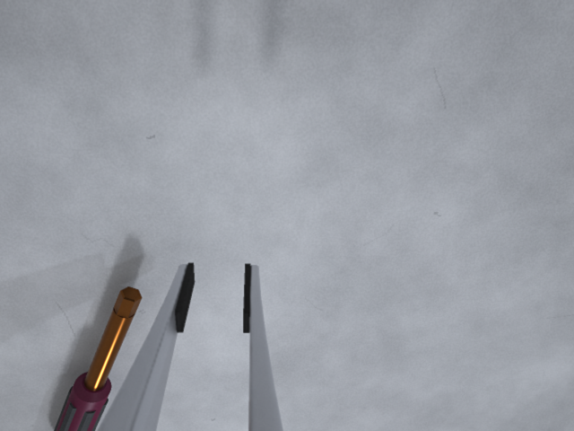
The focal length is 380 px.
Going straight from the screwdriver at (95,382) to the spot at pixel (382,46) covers 0.189m.
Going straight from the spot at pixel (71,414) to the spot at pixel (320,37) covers 0.199m.
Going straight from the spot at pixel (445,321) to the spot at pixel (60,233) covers 0.189m.
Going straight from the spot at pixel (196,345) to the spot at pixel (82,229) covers 0.080m.
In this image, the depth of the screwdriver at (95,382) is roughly 0.175m.
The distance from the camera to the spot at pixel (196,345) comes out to 0.190m.
